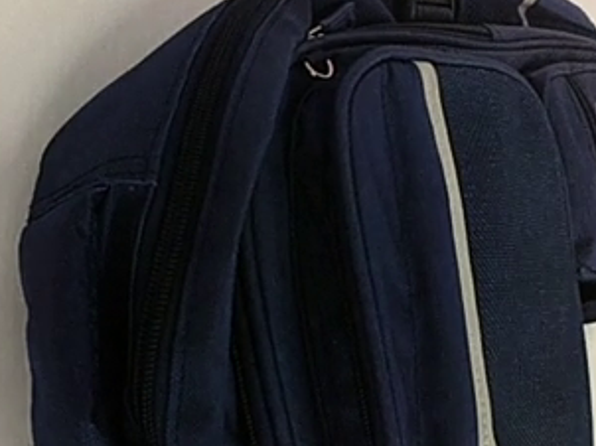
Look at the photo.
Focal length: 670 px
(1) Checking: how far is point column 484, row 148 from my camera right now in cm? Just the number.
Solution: 25.2
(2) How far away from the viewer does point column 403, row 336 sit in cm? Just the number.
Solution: 20.6
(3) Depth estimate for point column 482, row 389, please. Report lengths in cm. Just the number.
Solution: 21.9
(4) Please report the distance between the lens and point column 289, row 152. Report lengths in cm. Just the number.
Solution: 20.0
